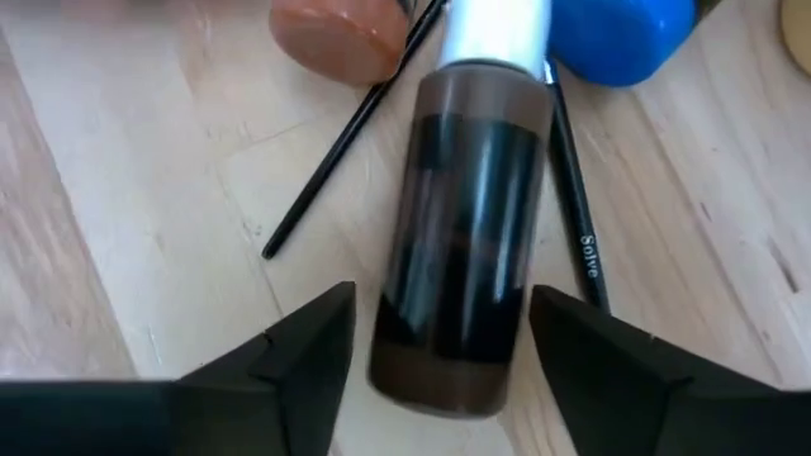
Operator: In the photo, is the orange-brown bottle at pixel (342, 36) right or left of the blue bottle at pixel (615, 38)?
Robot: left
Operator: Which way along the image's horizontal axis does the white cap at pixel (497, 31) need to go to meet the orange-brown bottle at pixel (342, 36)? Reply with left or right.
Robot: left
